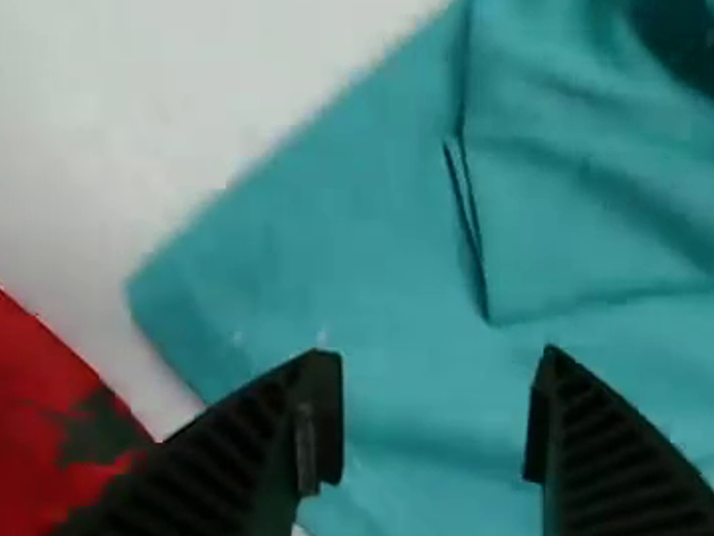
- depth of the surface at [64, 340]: 26 centimetres
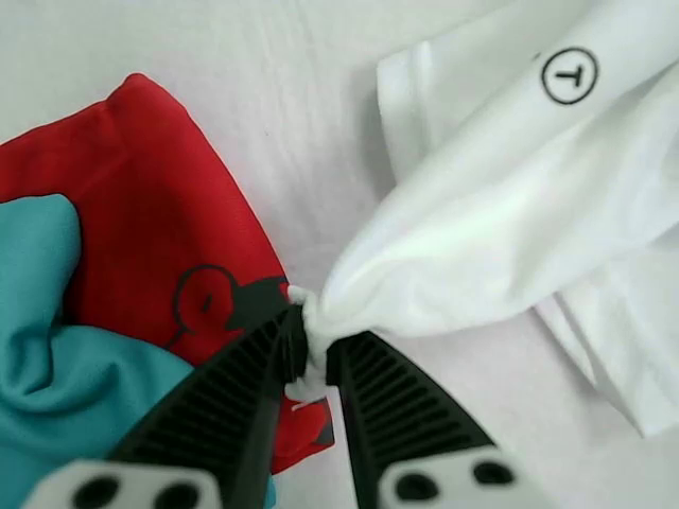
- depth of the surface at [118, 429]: 16 centimetres
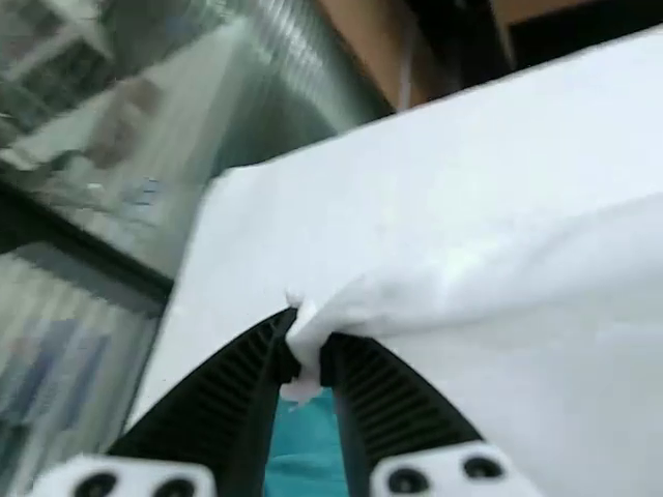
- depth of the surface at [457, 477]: 7 centimetres
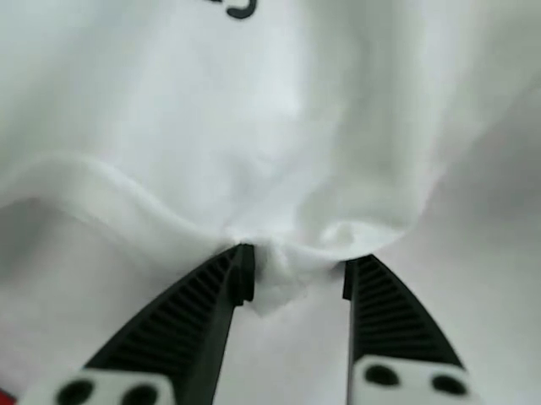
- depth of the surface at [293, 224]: 15 centimetres
